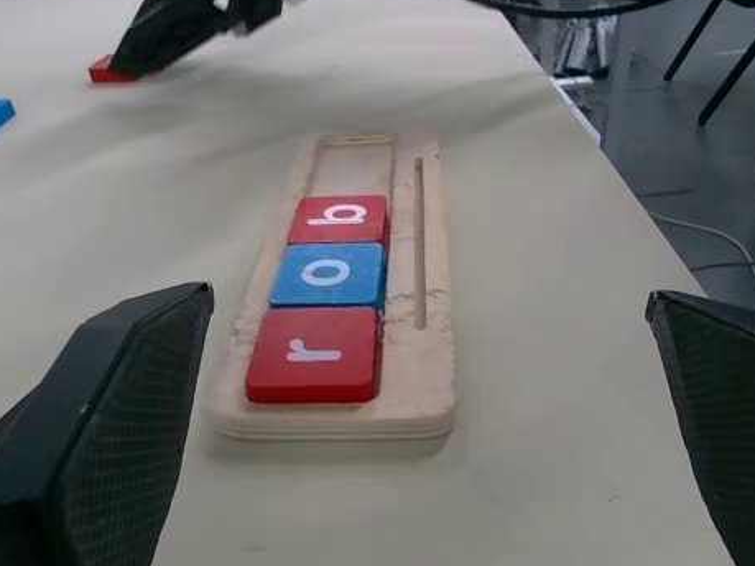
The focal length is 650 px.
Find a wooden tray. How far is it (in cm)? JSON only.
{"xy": [397, 167], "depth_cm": 25.9}
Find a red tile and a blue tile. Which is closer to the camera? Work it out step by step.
Red tile: at (316, 356), depth ≈ 16.4 cm
Blue tile: at (331, 273), depth ≈ 19.2 cm
Comparison: 16.4 < 19.2
Closer to the camera: red tile
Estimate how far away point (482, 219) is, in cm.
23.4
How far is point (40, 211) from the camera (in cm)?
26.3
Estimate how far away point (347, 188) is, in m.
0.251
